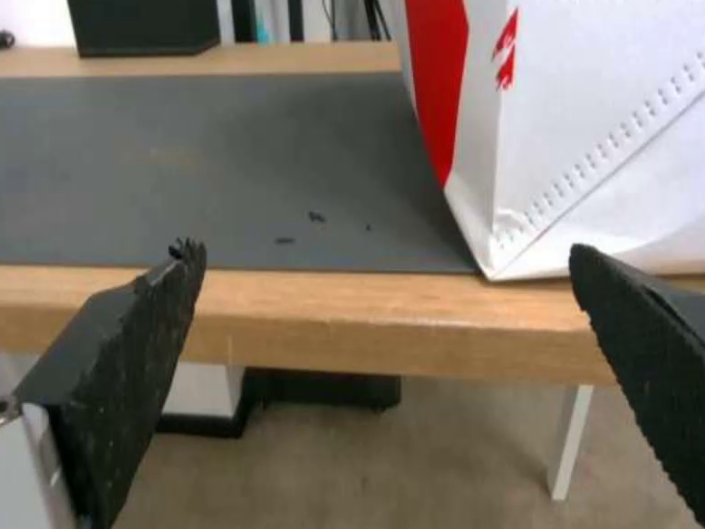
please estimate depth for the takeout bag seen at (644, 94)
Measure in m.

Looks like 0.172m.

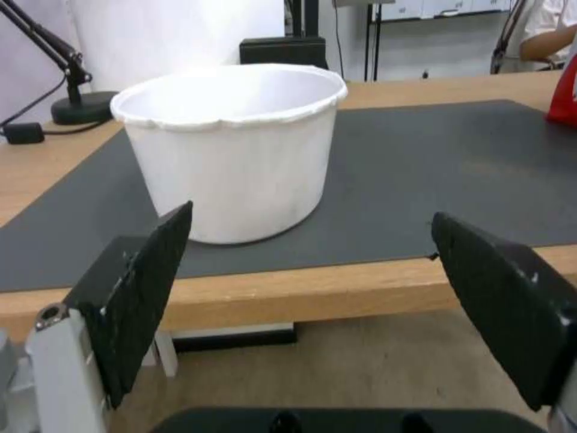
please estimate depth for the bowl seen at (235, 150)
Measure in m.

Looks like 0.220m.

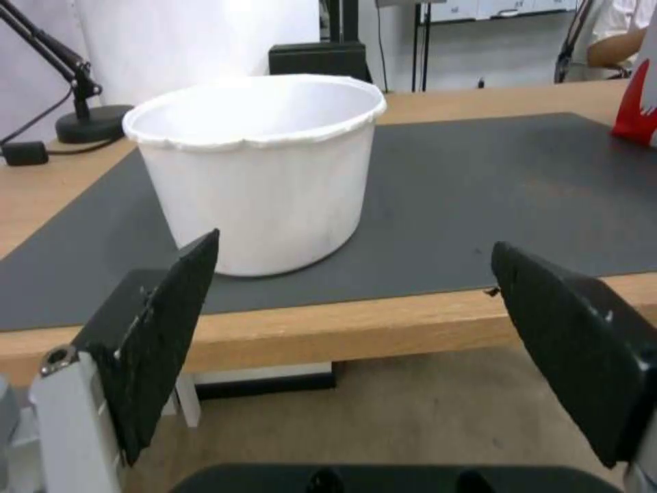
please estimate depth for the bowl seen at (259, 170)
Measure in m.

Looks like 0.225m.

